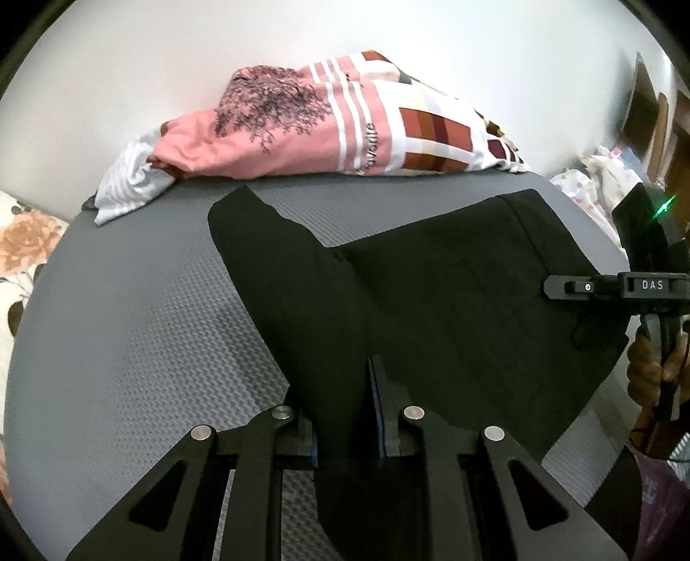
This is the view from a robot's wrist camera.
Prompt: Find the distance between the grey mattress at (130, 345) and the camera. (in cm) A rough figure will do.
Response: 17 cm from the camera.

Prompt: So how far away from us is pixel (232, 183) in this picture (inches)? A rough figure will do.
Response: Depth: 13 in.

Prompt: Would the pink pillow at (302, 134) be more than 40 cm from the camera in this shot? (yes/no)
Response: no

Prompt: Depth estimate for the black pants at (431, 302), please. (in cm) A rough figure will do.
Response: Close to 18 cm.

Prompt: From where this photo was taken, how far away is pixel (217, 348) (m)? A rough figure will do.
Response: 0.18 m from the camera.

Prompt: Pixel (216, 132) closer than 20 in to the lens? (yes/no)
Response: yes

